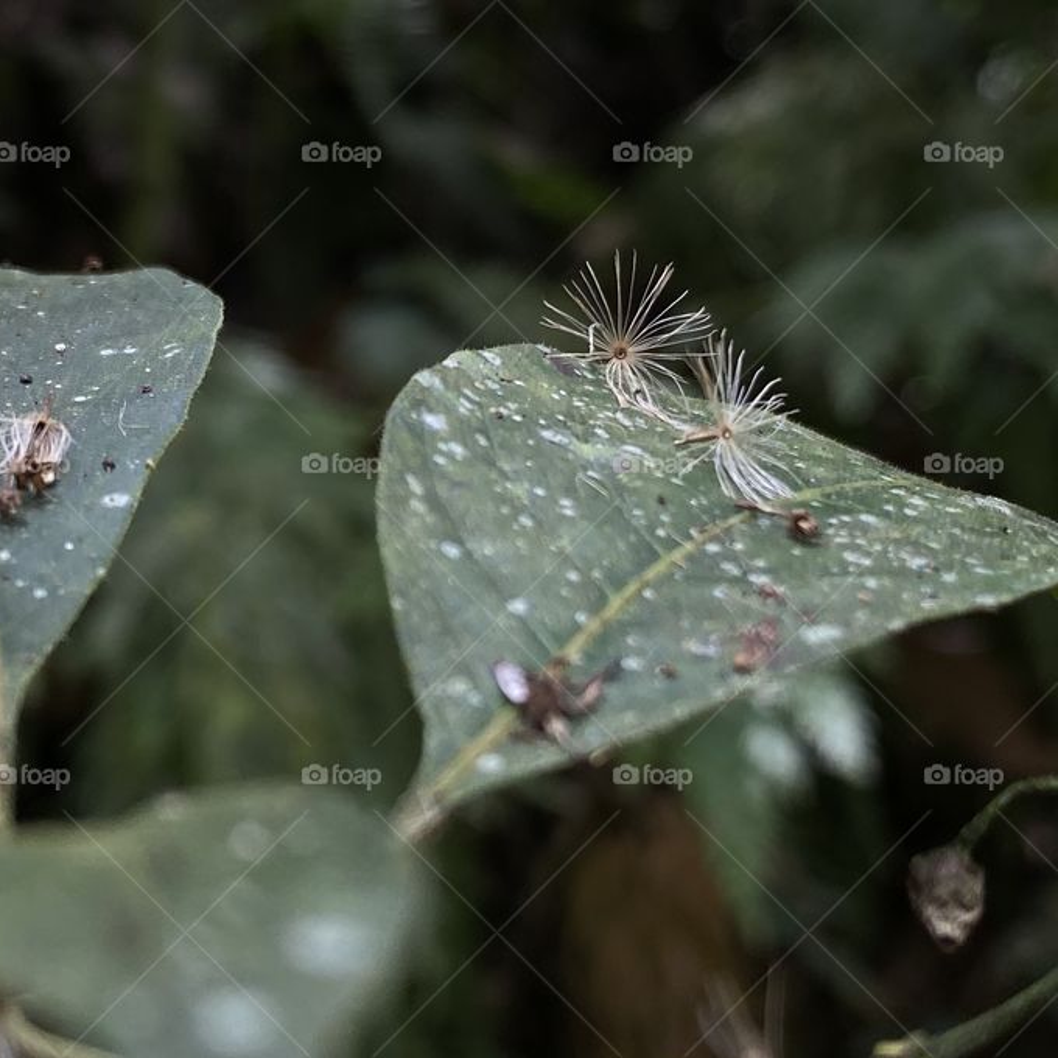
How far away does the dried seed head @ (630,330) sit from the point where this was shot (cm)? Roughly is fine. Digits only.
Answer: 19
Report the depth value at the dandelion seed @ (739,425). In cm, please. Roughly is fine. Digits only.
Answer: 17
Estimate the camera's range to the brown seed @ (946,895). In cm, please. Roughly is fine. Digits only.
Answer: 16
Find which of the point at (55,565) and the point at (361,949) lies farther from the camera.
Answer: point at (55,565)
Quick one: depth of the brown debris on leaf @ (551,694) (cm)? Roughly is fine. Digits only.
Answer: 15
Quick one: depth of the point at (487,592) (cm)? Roughly is fine. Digits only.
Answer: 15
